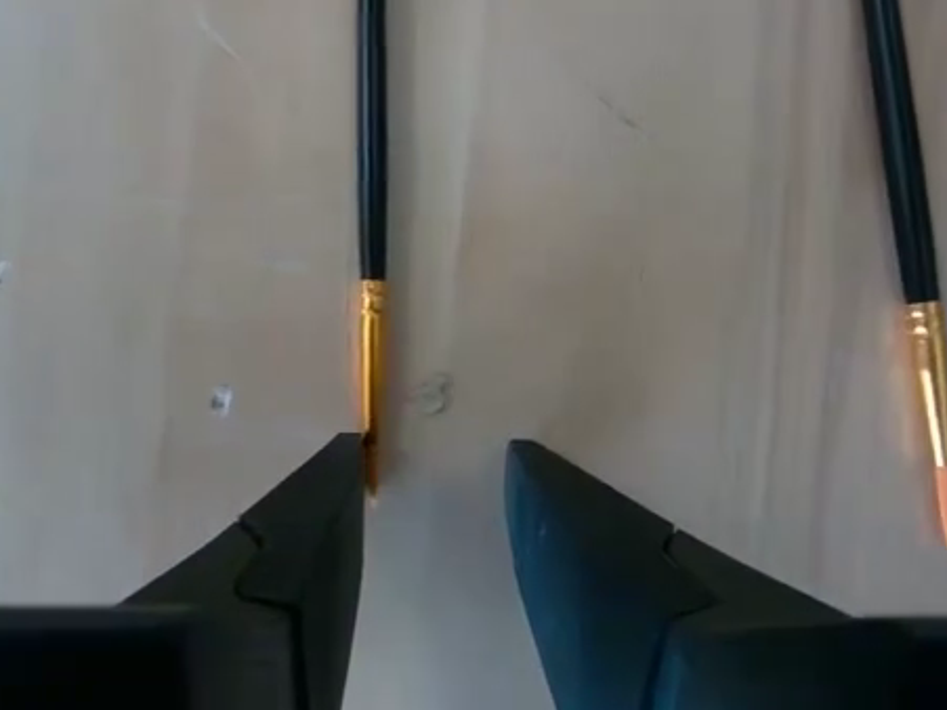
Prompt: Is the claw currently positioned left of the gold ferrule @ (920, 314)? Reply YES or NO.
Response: YES

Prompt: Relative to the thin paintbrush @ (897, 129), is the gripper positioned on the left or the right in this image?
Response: Left

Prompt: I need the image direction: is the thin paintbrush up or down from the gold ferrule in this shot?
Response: Up

